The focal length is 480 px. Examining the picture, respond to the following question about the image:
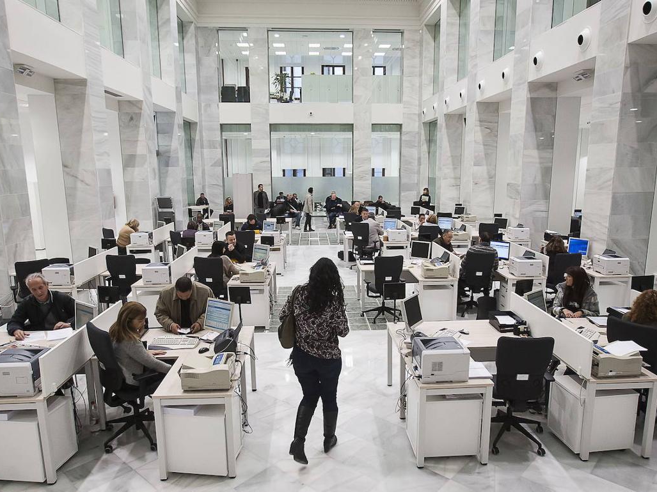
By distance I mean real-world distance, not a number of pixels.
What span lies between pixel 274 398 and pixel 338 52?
18510 mm

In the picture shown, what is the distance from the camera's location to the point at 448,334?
5.25m

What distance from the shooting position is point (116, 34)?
12.9 metres

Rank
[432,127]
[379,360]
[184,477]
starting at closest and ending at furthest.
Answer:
[184,477], [379,360], [432,127]

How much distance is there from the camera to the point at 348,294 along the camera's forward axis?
32.4 ft

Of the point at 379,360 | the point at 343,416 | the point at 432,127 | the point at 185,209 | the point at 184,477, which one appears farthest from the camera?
the point at 432,127

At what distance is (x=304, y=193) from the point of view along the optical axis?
22.3 meters

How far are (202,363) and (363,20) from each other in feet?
62.6

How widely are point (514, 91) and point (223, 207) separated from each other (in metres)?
12.2

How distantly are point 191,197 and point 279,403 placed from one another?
1551 centimetres

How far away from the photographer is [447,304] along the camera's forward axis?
816 cm

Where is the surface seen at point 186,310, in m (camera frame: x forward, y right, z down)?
(5.42, -1.62, 0.73)

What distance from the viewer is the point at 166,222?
14.9 meters

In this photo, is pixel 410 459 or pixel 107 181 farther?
pixel 107 181

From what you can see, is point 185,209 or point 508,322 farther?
point 185,209

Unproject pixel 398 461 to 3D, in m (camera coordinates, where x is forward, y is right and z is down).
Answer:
(4.45, 0.64, 1.98)

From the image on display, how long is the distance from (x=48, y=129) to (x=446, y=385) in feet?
34.5

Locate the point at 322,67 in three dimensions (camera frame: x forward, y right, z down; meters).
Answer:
(21.07, -0.27, -7.82)

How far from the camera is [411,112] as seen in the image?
2100 centimetres

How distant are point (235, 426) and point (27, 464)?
1763 mm

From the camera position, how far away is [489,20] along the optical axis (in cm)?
1430

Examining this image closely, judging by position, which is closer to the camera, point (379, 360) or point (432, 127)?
point (379, 360)

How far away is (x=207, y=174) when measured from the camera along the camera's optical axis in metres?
20.4
